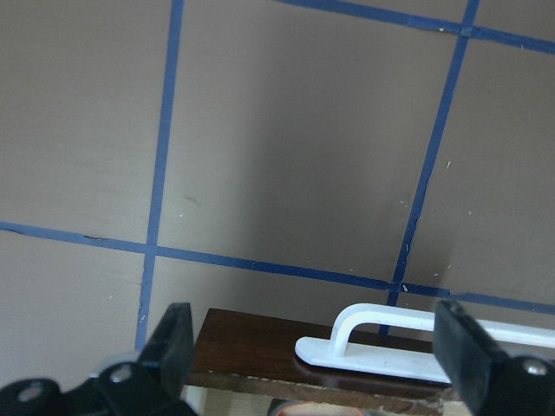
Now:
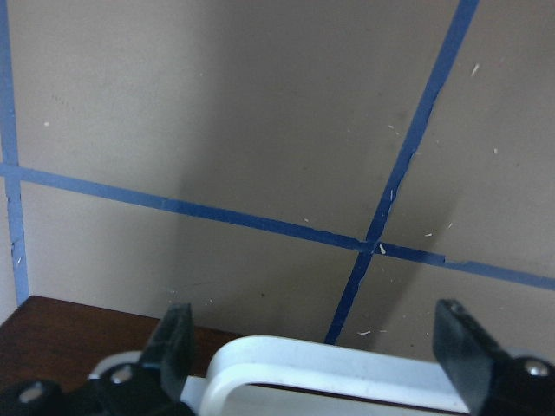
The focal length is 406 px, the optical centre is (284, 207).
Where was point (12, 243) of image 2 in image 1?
[140, 304]
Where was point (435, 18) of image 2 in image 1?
[420, 138]
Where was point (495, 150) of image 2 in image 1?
[470, 212]
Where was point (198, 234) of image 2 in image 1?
[276, 286]
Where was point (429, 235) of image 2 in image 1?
[436, 275]
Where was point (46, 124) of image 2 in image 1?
[180, 215]
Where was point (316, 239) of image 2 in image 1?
[359, 284]
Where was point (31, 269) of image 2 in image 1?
[151, 324]
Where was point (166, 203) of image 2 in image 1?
[255, 264]
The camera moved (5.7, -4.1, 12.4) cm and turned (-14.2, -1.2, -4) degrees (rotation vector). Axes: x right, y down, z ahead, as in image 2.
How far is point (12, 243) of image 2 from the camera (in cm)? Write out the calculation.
In image 1: (140, 304)
Lens distortion: small
Without the rotation = (140, 304) rotated by (14.2, 1.2, 4) degrees = (150, 192)
Disparity in x = 150 − 12 = 138 px
Pixels from centre = 150 − 284 = -134 px
Depth = (focal length × move right − pixels from centre × move ahead) / disparity = (406 × 5.7 − (-134) × 12.4) / 138 = (2314.2 − (-1661.6)) / 138 = 3975.8 / 138 = 28.8 cm
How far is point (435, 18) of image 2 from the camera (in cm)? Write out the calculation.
In image 1: (420, 138)
Lens distortion: small
Without the rotation = (420, 138) rotated by (14.2, 1.2, 4) degrees = (449, 38)
Disparity in y = 38 − 18 = 20 px
Pixels from centre = 38 − 207 = -169 px
Depth = (focal length × move down − pixels from centre × move ahead) / disparity = (406 × (-4.1) − (-169) × 12.4) / 20 = (-1664.6 − (-2095.6)) / 20 = 431 / 20 = 21.6 cm
